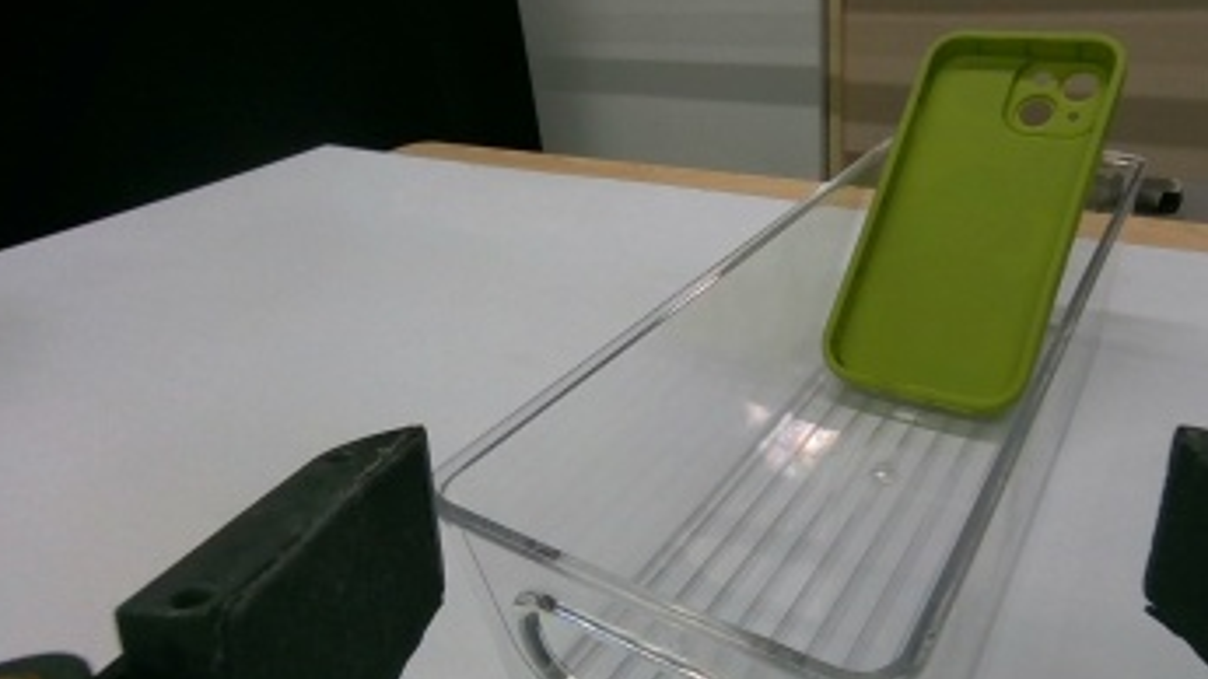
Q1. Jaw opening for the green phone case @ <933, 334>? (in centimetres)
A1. About 7.6cm across.

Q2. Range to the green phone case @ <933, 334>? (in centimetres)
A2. Roughly 28.0cm.

